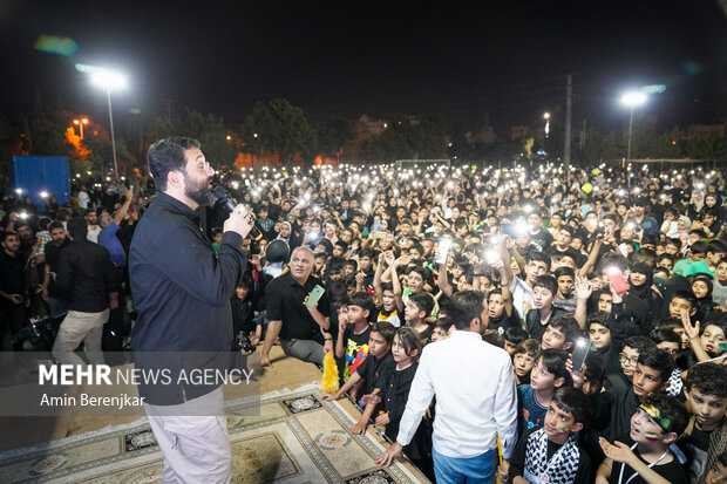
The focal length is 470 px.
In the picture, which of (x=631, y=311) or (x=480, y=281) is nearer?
(x=631, y=311)

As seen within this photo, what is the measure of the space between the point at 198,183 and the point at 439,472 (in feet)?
7.73

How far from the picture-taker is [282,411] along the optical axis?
179 inches

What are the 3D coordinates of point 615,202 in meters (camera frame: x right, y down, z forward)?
(7.09, -1.12, 13.25)

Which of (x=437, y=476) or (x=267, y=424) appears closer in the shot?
(x=437, y=476)

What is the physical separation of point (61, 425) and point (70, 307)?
4.28 ft

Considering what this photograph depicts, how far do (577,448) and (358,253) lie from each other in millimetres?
5674

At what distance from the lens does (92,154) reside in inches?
2000

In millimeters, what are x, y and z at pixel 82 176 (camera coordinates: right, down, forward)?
(-22541, -5270, 37719)

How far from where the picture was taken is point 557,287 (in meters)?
4.83

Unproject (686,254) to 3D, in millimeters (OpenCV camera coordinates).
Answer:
(5320, 212, 7738)

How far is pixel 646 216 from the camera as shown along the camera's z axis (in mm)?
10258

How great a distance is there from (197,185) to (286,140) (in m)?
51.2

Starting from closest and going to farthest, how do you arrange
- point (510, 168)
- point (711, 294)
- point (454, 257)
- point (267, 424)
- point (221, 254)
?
point (221, 254)
point (267, 424)
point (711, 294)
point (454, 257)
point (510, 168)

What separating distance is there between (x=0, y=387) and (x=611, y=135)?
57.6 m

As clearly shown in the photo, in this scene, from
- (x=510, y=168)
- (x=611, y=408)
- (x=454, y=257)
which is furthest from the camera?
(x=510, y=168)

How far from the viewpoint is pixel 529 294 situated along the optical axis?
5.82 metres

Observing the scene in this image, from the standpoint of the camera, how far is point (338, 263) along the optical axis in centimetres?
745

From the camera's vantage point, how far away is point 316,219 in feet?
31.8

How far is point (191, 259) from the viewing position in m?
2.11

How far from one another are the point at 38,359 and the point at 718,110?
8562 cm

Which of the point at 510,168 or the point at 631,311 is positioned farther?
the point at 510,168

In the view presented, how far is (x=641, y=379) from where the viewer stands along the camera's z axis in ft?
11.0
